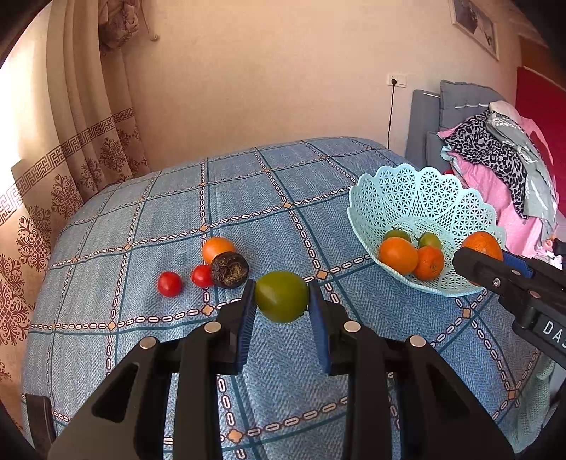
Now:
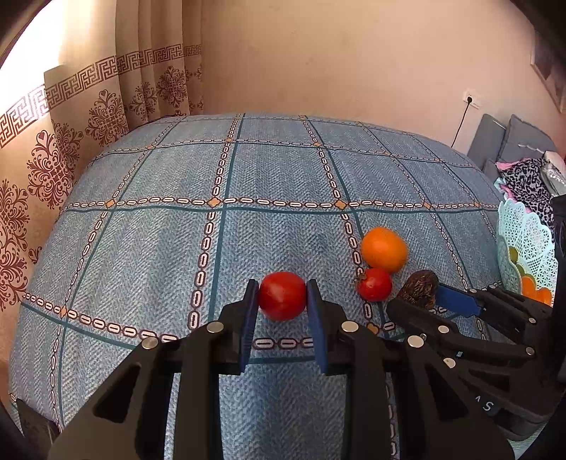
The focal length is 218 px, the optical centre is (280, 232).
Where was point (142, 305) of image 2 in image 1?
[90, 310]
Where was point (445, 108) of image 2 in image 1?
[369, 99]
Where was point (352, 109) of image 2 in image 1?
[277, 130]
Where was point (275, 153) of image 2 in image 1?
[169, 201]
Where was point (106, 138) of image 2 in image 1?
[67, 212]
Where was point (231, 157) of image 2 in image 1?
[140, 213]
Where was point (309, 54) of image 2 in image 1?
[225, 91]
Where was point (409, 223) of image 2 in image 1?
[260, 226]
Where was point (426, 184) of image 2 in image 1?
[294, 186]
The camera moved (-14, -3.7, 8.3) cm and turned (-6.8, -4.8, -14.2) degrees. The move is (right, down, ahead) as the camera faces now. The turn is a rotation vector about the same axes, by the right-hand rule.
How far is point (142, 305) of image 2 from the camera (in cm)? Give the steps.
Match in image 1: (90, 310)
Lens distortion: too large to triangulate
Depth by eye ≈ 12.9 cm
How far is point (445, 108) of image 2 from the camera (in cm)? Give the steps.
Match in image 1: (369, 99)
Lens distortion: too large to triangulate
Depth by eye ≈ 85.4 cm
